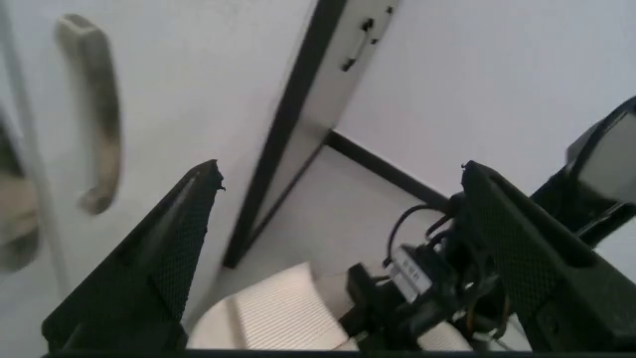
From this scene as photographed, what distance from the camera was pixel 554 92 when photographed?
1.021 m

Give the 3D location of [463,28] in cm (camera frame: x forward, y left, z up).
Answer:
(97.9, -45.4, 47.5)

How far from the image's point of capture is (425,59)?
3.473ft

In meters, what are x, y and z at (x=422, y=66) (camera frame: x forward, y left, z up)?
(1.071, -0.358, 0.390)

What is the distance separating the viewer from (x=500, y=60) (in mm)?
1007

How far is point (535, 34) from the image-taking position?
945 mm

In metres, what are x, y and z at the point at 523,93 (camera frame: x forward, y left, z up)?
(1.039, -0.678, 0.291)

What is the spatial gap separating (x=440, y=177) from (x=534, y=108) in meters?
0.383

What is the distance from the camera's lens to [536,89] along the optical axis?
1028 mm

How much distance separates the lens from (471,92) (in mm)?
1070

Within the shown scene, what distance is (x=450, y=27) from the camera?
3.240ft

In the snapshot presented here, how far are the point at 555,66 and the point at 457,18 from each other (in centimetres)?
34.1

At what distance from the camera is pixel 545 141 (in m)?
1.097

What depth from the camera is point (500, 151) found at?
1152 millimetres
